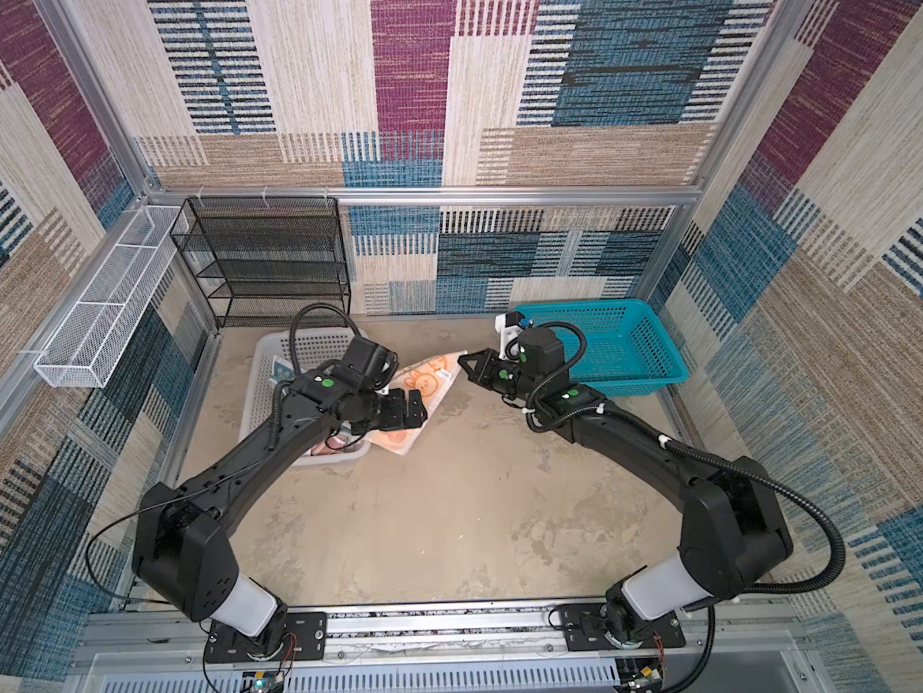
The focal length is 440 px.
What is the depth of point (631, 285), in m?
1.202
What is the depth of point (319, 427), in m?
0.552
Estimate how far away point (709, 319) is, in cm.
95.8
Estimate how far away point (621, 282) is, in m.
1.194
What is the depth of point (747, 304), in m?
0.848
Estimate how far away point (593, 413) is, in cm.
59.4
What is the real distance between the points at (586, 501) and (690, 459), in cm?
44.3
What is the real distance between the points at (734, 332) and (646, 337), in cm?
21.5
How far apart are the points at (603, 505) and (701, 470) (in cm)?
45.8
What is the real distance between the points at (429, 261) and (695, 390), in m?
0.702
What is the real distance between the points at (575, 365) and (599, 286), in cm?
63.7
